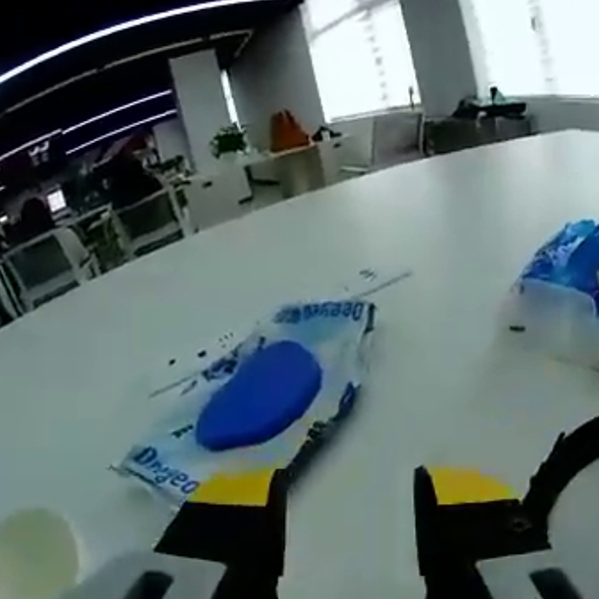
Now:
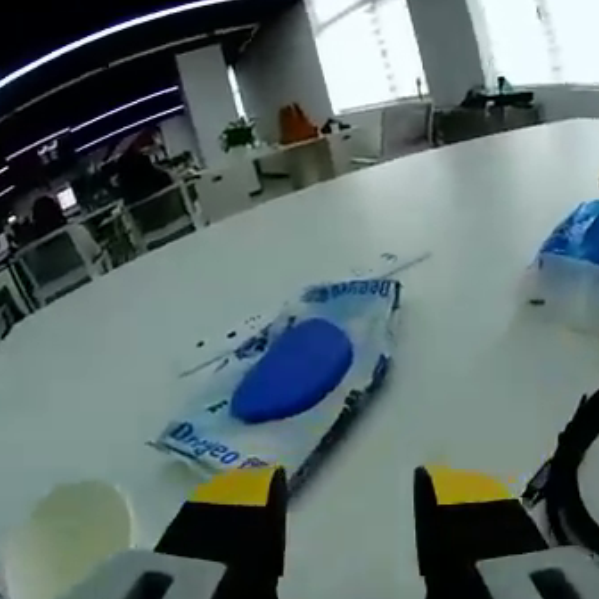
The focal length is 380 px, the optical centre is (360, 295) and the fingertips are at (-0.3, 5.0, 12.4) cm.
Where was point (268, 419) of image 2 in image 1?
[232, 447]
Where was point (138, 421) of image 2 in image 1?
[105, 441]
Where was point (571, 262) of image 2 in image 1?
[554, 289]
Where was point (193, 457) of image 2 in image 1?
[154, 484]
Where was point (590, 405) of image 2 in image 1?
[568, 444]
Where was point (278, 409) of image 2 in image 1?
[243, 435]
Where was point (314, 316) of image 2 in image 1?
[285, 338]
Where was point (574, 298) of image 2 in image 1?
[558, 325]
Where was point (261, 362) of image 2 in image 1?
[228, 385]
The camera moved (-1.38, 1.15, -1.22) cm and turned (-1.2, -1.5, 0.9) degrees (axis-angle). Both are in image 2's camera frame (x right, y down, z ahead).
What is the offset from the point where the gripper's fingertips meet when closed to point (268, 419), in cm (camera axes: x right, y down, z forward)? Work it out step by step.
In image 1: (232, 447)
Lens distortion: too large to triangulate
Estimated depth ≈ 23.3 cm
Right of the camera ≈ -6.0 cm
Down from the camera ≈ 8.1 cm
Offset = (right, down, depth) − fingertips = (-6.0, 8.1, 23.3) − (-0.3, 5.0, 12.4) = (-5.7, 3.1, 10.9) cm
Would the fingertips close on that exact spot? no
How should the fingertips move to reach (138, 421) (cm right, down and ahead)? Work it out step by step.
In image 1: (105, 441)
Lens distortion: too large to triangulate
Estimated depth ≈ 26.9 cm
Right of the camera ≈ -18.9 cm
Down from the camera ≈ 10.7 cm
Offset = (right, down, depth) − fingertips = (-18.9, 10.7, 26.9) − (-0.3, 5.0, 12.4) = (-18.6, 5.7, 14.5) cm
Would the fingertips close on that exact spot? no
